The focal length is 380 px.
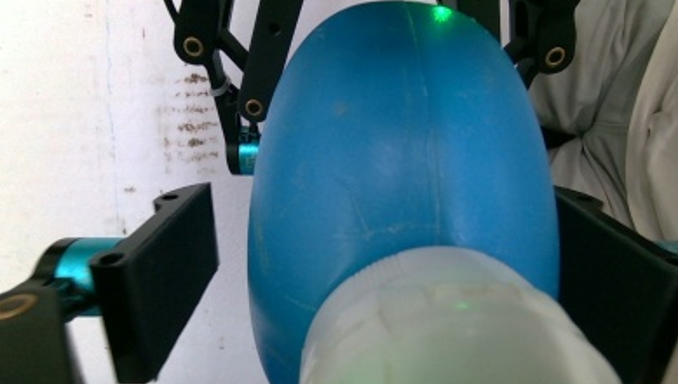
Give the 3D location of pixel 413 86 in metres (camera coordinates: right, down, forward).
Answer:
(0.015, -0.021, 0.076)

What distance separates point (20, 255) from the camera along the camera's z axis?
0.918ft

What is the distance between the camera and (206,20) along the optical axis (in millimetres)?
134

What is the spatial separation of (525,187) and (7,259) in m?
0.35

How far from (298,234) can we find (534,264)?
0.05 meters

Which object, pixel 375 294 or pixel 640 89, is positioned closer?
pixel 375 294

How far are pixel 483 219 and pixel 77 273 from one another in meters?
0.09

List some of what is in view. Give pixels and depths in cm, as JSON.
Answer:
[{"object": "bottle", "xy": [398, 159], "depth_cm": 7.3}]

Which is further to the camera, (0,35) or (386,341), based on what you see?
(0,35)

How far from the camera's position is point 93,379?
0.952 ft

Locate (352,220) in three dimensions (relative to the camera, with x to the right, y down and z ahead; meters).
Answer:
(0.003, 0.005, 0.072)

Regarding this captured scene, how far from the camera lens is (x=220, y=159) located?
0.28 metres

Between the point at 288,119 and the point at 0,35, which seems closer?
the point at 288,119

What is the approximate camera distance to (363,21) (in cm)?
8.4

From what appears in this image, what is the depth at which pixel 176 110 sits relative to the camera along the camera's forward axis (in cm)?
27.2

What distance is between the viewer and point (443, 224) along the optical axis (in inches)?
2.81

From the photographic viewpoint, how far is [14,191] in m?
0.28

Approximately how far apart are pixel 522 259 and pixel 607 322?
2.7 centimetres
